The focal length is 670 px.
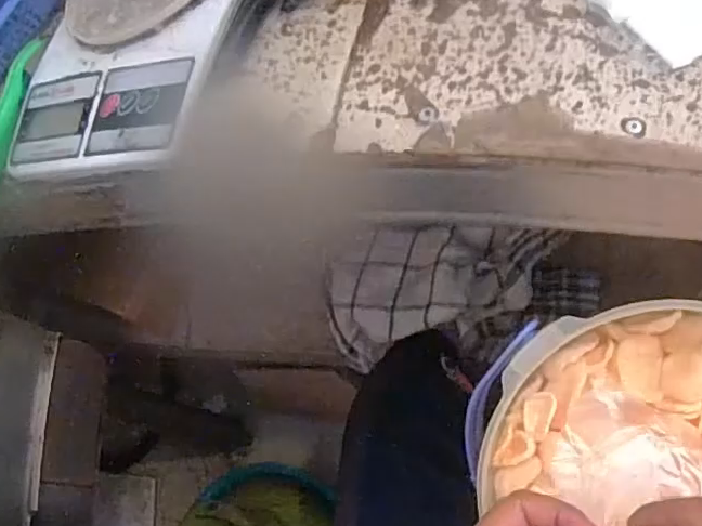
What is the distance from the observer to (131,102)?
1.249 ft

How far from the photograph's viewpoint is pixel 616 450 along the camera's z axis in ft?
1.25

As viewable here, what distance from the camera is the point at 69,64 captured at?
0.41 meters

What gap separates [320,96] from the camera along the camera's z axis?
1.182ft

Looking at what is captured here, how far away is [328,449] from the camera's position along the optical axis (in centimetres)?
75.1

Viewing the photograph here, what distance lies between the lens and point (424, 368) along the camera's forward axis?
0.65 meters

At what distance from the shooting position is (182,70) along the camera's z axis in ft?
1.22

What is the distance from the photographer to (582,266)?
69.2 cm

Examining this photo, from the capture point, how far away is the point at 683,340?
16.34 inches
